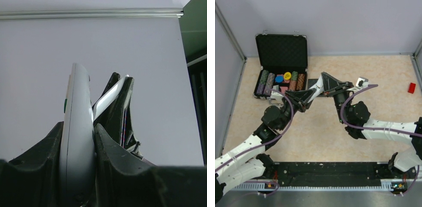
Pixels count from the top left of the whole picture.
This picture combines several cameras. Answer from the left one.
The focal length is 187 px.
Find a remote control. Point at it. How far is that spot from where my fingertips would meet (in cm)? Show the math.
Where the fingertips would meet: at (78, 127), depth ≈ 14.9 cm
Remote control: at (77, 107), depth ≈ 12.7 cm
Ahead = object depth - fingertip depth = 12.7 - 14.9 = -2.2 cm
Right of the fingertips ≈ 0.0 cm
Down from the fingertips ≈ -1.6 cm
Distance = √(ahead² + right² + down²) = √((-2.2)² + 0.0² + (-1.6)²) = 2.7 cm
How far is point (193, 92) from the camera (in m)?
2.330
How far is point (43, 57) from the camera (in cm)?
83.5
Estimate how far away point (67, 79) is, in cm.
83.4
